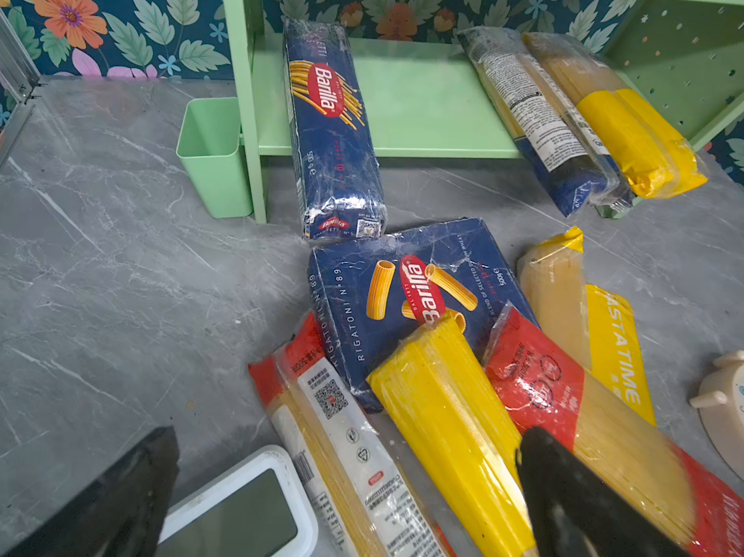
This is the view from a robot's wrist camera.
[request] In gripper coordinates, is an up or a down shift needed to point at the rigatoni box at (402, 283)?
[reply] Down
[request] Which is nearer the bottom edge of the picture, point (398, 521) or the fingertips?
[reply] Point (398, 521)
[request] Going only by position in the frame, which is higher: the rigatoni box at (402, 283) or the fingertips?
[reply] The rigatoni box at (402, 283)
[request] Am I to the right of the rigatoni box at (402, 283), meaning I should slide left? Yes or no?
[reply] No
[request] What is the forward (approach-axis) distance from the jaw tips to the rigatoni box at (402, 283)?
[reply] 9.2 inches
